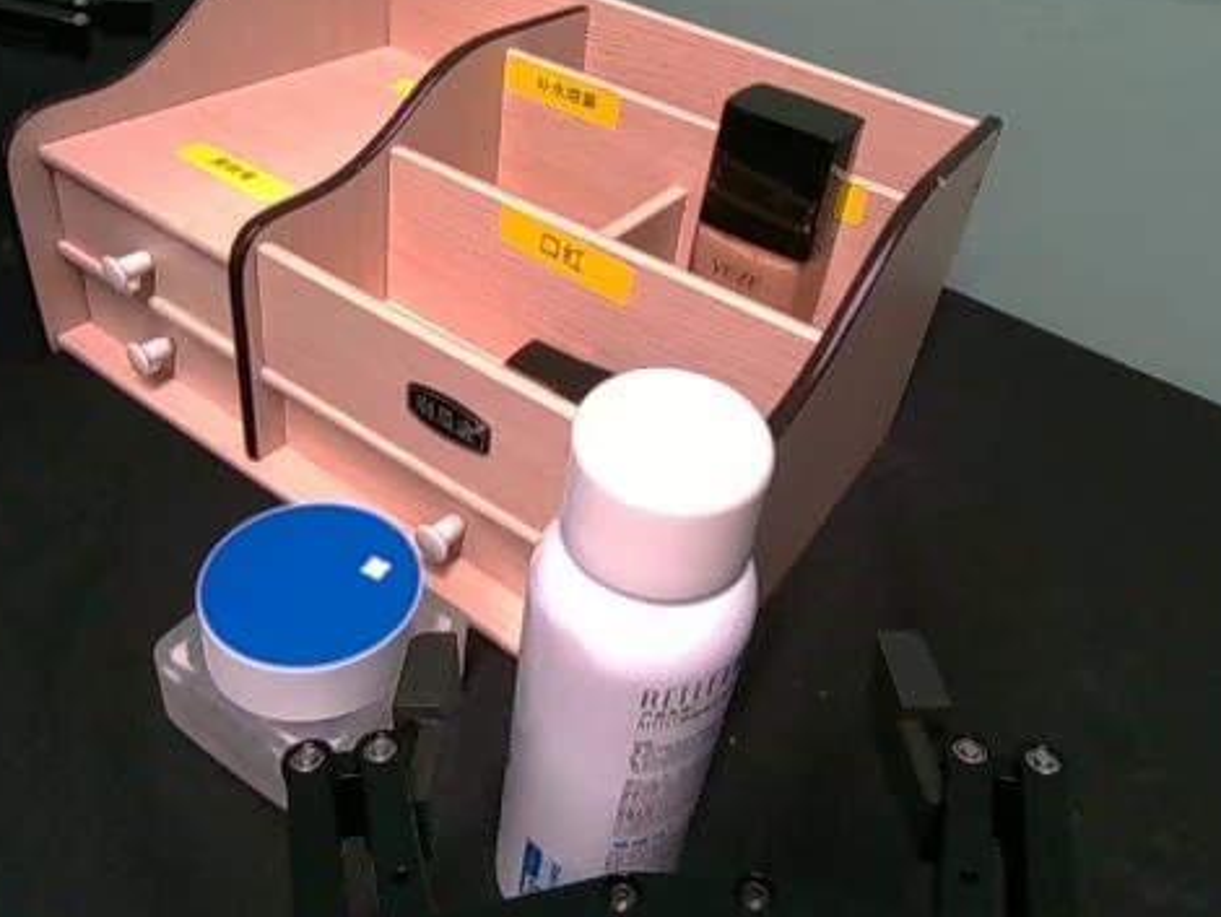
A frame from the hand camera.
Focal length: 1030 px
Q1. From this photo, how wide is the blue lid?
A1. 53 mm

